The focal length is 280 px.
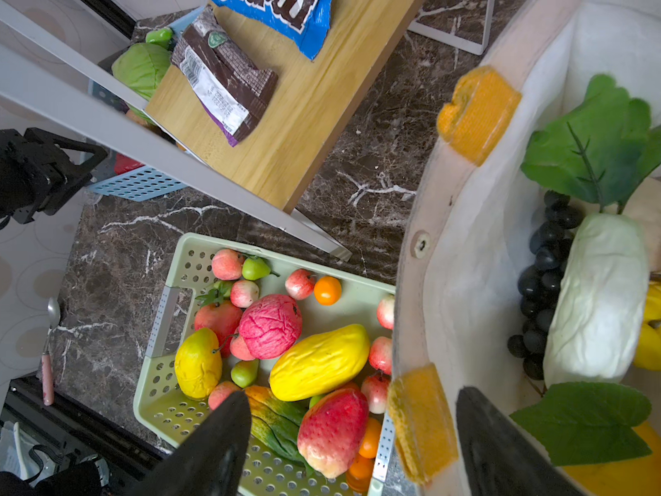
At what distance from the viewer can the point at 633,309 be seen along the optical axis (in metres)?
0.15

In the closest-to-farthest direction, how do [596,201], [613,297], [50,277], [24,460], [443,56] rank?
[613,297] < [596,201] < [443,56] < [24,460] < [50,277]

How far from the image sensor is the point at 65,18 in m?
0.60

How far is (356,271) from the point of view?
0.34 meters

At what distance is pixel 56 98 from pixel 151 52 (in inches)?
16.09

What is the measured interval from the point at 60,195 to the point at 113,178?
9.2 cm

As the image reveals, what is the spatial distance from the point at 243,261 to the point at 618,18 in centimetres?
38.6

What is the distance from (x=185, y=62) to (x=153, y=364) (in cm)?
30.6

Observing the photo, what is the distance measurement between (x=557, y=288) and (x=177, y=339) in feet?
1.38

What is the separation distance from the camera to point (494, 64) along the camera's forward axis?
0.415ft

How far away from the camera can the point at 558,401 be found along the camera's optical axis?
176mm

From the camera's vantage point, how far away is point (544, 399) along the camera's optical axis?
17.9cm

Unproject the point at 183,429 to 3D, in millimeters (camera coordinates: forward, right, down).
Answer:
(331, -163, 191)

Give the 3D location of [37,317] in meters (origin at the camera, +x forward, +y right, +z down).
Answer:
(0.609, -0.579, 0.128)

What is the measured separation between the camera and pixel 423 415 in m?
0.12

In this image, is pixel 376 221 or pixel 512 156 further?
pixel 376 221

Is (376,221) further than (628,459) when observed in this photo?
Yes

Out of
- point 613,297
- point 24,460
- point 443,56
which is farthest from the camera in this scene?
point 24,460

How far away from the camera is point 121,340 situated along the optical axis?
0.49 meters

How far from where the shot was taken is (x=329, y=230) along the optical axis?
368 mm

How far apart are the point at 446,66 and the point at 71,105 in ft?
1.22

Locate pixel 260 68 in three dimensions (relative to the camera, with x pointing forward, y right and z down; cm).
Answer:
(23.2, -5.5, -13.7)

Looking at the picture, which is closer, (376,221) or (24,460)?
(376,221)
